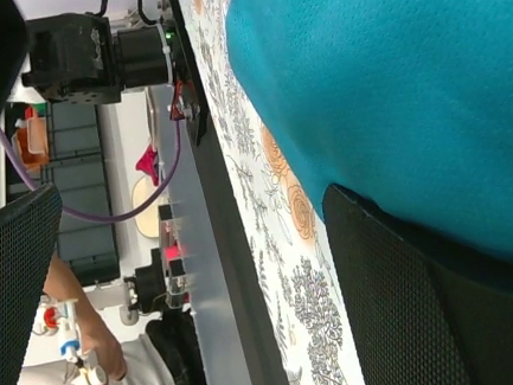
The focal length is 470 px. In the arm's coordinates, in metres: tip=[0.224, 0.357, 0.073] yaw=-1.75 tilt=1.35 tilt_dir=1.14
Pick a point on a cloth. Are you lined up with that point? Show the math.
Cloth: at (402, 18)
Going straight down, the gripper lands at: (302, 175)
Offset right in the image ≈ 0.039 m
Offset up in the image ≈ 0.071 m
Image right, in the arm's axes = (cos(yaw), sin(yaw)) = (cos(-1.75), sin(-1.75)) = (-0.178, -0.984)
Image up, in the arm's axes = (-sin(yaw), cos(yaw)) = (0.984, -0.178)
Move = offset right · image right + offset up · image up = 0.039 · (-0.178, -0.984) + 0.071 · (0.984, -0.178) = (0.063, -0.051) m
Goal = tip + move = (0.224, 0.357) + (0.063, -0.051) = (0.287, 0.306) m
Distance to move = √(0.063² + (-0.051)²) = 0.081 m
Lined up (within 0.02 m)? 0.081 ≥ 0.02, so no
